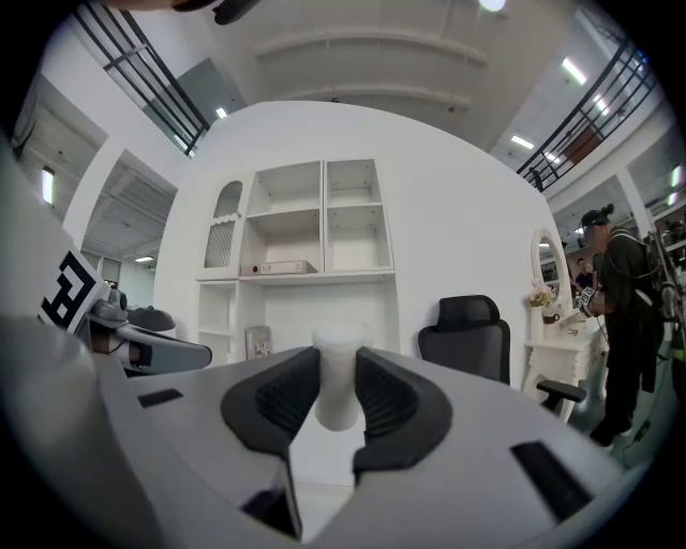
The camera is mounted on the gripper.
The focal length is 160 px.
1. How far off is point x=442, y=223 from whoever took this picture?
93.3 cm
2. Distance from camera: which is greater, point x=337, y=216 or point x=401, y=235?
point x=401, y=235
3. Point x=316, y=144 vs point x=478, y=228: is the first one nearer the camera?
no
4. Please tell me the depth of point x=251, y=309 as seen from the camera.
76.3 cm
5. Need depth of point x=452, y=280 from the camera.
85.6 cm
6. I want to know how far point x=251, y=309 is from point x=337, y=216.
65.5 cm
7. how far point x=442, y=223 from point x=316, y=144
115.0 cm
